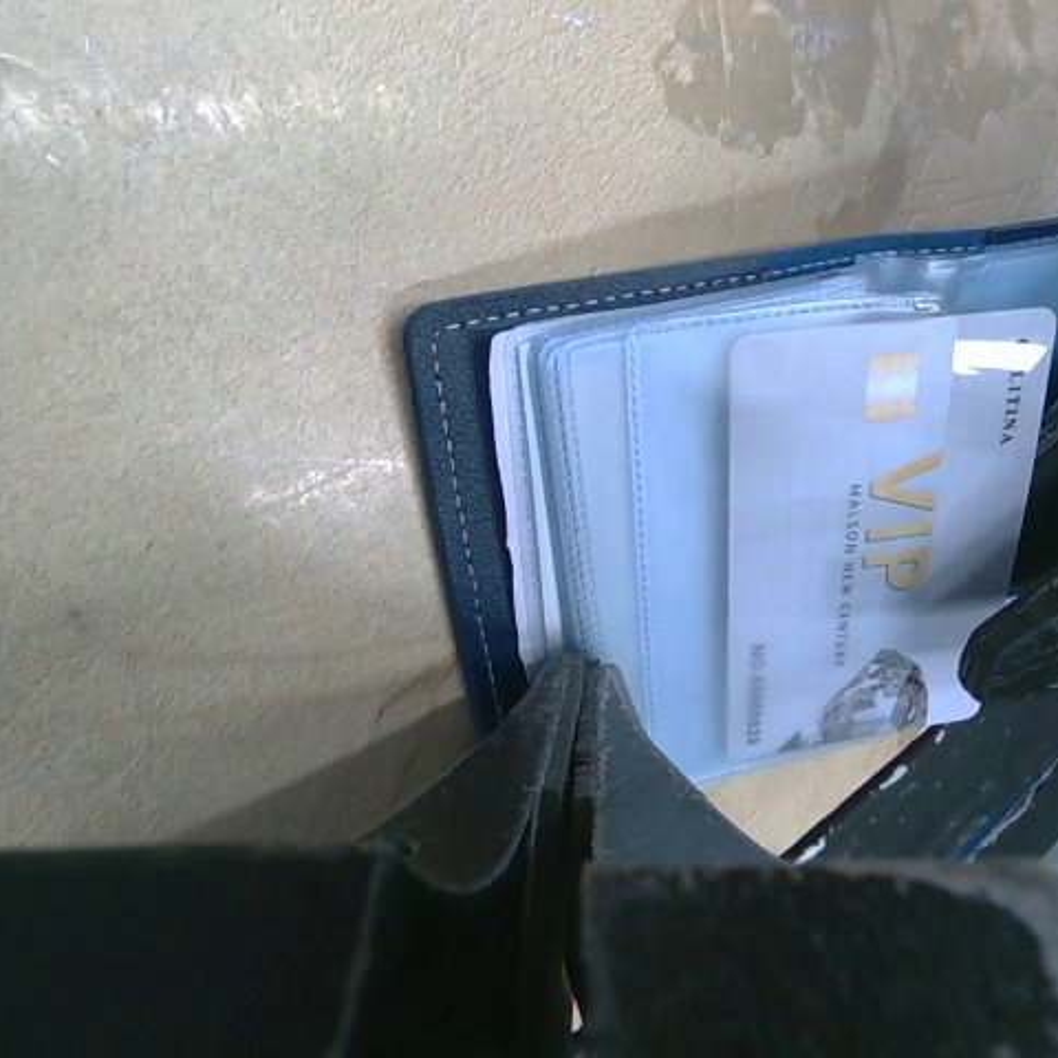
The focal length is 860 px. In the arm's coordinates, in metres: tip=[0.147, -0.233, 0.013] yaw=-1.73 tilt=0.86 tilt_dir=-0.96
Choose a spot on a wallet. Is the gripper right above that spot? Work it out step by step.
Wallet: at (622, 353)
Going straight down, the gripper lands at: (561, 666)
Offset right in the picture ≈ -0.001 m
Offset up in the picture ≈ 0.056 m
Picture right, in the arm's axes = (cos(yaw), sin(yaw)) = (cos(-1.73), sin(-1.73)) = (-0.159, -0.987)
Picture up, in the arm's axes = (-sin(yaw), cos(yaw)) = (0.987, -0.159)
Move = offset right * picture right + offset up * picture up = -0.001 * (-0.159, -0.987) + 0.056 * (0.987, -0.159) = (0.055, -0.008) m
New position = tip + move = (0.147, -0.233) + (0.055, -0.008) = (0.202, -0.241) m
Length of the move = sqrt(0.055^2 + (-0.008)^2) = 0.056 m
Lined up (within 0.02 m)? 0.056 >= 0.02, so no
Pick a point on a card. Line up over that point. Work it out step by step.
Card: at (882, 439)
Going straight down, the gripper lands at: (561, 666)
Offset right in the picture ≈ 0.038 m
Offset up in the picture ≈ 0.042 m
Picture right, in the arm's axes = (cos(yaw), sin(yaw)) = (cos(-1.73), sin(-1.73)) = (-0.159, -0.987)
Picture up, in the arm's axes = (-sin(yaw), cos(yaw)) = (0.987, -0.159)
Move = offset right * picture right + offset up * picture up = 0.038 * (-0.159, -0.987) + 0.042 * (0.987, -0.159) = (0.035, -0.044) m
New position = tip + move = (0.147, -0.233) + (0.035, -0.044) = (0.182, -0.277) m
Length of the move = sqrt(0.035^2 + (-0.044)^2) = 0.056 m
Already lined up (within 0.02 m)? 0.056 >= 0.02, so no
